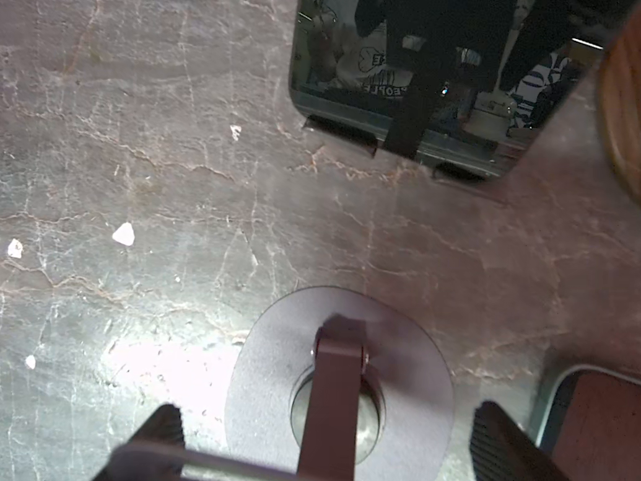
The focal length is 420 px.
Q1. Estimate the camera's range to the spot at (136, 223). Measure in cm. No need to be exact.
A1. 17

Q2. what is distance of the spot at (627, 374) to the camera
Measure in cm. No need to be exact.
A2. 15

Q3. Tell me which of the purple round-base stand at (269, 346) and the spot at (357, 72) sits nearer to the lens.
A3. spot at (357, 72)

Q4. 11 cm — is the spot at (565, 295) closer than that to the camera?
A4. nope

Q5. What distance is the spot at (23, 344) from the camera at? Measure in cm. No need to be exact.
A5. 18

